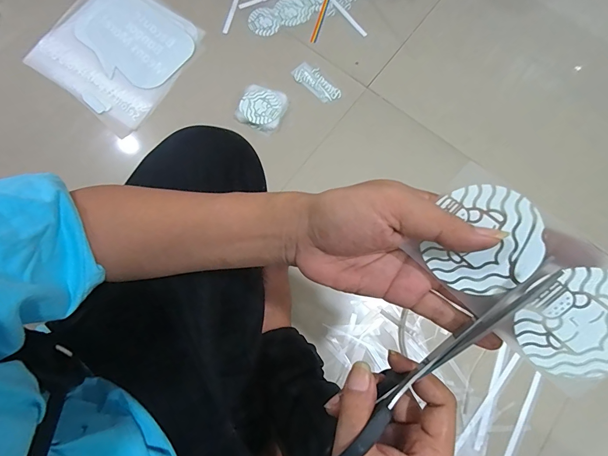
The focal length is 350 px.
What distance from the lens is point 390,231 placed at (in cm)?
21.4

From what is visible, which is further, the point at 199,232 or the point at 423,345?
the point at 423,345

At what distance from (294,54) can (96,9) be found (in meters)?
0.399

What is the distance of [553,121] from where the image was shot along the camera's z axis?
0.645 metres

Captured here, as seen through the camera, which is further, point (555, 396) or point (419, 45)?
point (419, 45)

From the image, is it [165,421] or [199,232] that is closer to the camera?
[199,232]

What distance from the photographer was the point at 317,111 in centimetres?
67.5

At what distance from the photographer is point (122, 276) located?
33.6 cm

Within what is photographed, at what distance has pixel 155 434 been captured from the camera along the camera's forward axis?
1.143 ft

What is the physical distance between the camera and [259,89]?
67.1cm

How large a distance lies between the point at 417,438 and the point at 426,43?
725mm

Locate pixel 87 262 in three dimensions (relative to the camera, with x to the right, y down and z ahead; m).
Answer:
(-0.190, 0.030, 0.302)

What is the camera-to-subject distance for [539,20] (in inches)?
30.09

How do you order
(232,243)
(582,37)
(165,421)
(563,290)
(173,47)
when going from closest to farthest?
(563,290) < (232,243) < (165,421) < (173,47) < (582,37)

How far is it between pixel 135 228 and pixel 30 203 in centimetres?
7.4

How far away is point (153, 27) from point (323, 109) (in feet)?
1.225

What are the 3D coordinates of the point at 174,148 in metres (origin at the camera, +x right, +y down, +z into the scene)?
(-0.154, -0.094, 0.409)

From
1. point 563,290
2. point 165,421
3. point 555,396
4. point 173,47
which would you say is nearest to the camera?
point 563,290

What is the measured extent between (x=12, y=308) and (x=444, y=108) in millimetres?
704

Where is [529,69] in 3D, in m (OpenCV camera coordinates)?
(0.445, -0.312, 0.694)

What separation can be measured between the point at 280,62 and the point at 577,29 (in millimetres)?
662

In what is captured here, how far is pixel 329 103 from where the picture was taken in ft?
2.251

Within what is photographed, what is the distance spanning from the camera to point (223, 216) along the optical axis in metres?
0.276
